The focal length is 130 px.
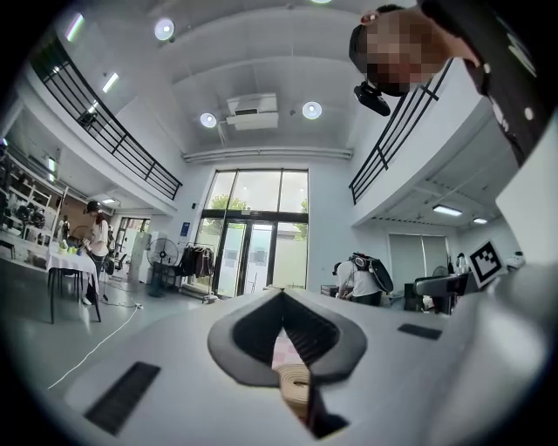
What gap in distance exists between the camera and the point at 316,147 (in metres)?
3.727

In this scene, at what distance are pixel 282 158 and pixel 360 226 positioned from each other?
3282 millimetres

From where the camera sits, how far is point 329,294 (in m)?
2.144

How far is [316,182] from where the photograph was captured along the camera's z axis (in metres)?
3.892

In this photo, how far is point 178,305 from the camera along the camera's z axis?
2.204 metres

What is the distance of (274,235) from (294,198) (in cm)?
133.5

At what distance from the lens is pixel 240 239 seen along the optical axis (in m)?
3.774

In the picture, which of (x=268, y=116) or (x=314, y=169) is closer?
(x=268, y=116)

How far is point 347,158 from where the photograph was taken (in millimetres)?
3884

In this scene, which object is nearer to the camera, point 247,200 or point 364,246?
point 364,246

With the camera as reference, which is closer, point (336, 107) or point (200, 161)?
point (336, 107)

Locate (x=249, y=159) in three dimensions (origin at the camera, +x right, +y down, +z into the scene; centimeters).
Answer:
(-104.1, -227.1, 433.6)

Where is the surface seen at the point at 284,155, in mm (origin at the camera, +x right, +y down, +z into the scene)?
(190, -2353, 4221)

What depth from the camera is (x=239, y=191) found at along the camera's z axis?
4320 mm

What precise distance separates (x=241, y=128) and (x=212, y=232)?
3491 mm

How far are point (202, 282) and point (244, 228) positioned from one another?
7.218 feet

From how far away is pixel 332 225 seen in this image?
3417 millimetres

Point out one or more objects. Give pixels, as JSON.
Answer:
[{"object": "box", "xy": [292, 390]}]
